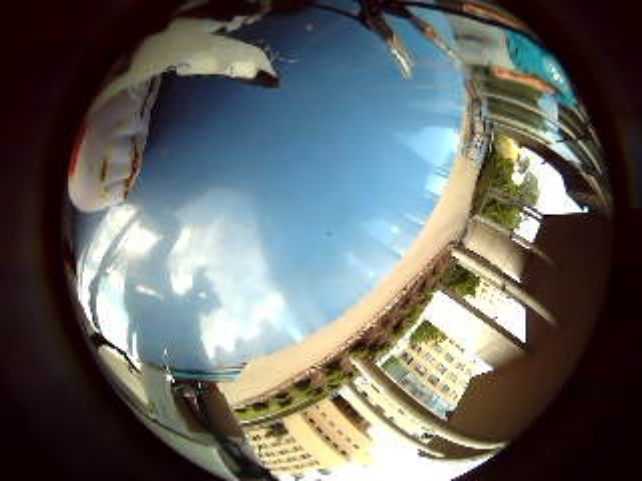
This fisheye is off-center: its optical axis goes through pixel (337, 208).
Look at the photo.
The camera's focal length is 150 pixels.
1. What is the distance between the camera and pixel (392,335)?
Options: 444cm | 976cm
444cm
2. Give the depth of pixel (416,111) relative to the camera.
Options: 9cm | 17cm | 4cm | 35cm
17cm
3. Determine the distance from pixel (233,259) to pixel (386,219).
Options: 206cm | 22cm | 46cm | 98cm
22cm
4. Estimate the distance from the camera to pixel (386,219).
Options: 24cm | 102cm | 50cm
24cm
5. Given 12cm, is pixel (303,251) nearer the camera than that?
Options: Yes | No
No
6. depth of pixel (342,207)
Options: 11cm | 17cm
17cm
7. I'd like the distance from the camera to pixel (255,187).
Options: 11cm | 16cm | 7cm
11cm
